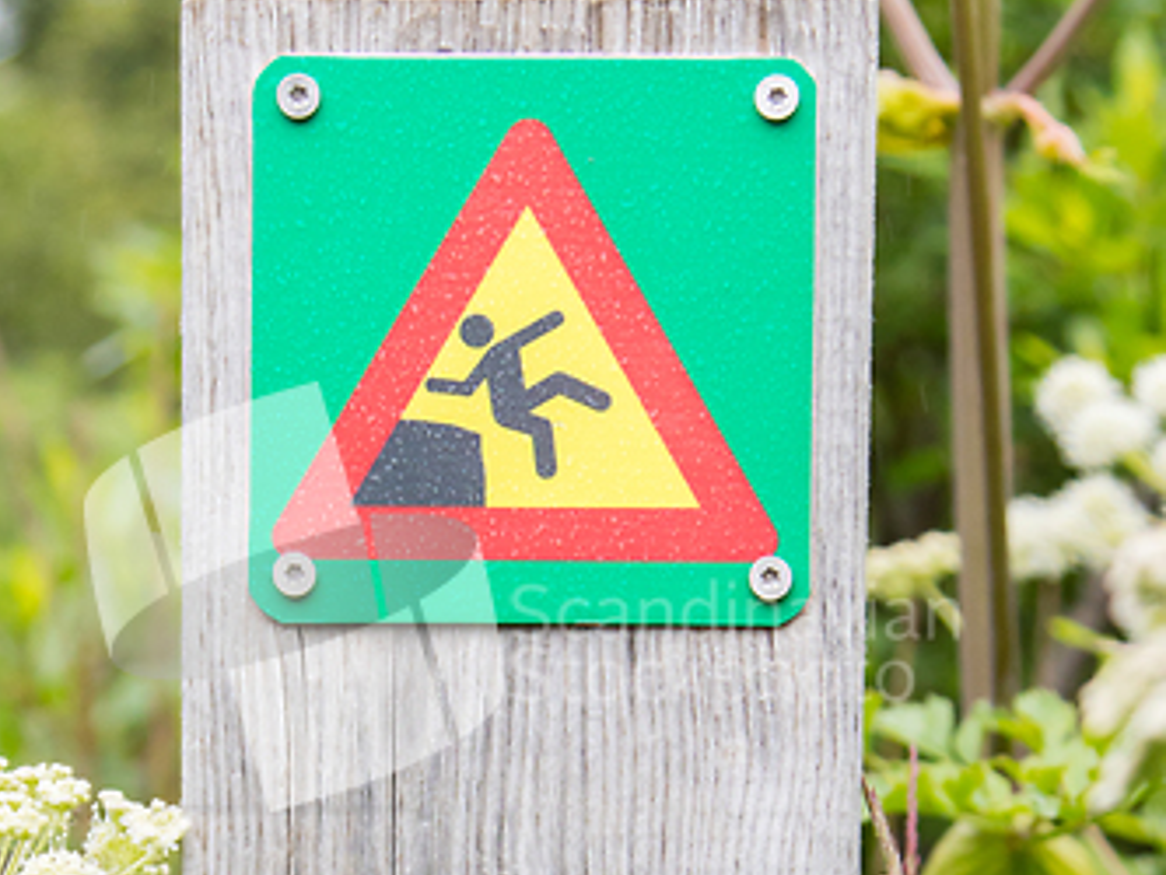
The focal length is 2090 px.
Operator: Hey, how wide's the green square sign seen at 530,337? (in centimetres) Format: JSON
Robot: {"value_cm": 10.0}
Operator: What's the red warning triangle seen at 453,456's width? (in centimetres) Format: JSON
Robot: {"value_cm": 7.8}
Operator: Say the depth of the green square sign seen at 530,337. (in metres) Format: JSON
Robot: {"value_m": 0.369}
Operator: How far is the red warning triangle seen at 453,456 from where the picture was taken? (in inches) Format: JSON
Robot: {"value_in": 14.5}
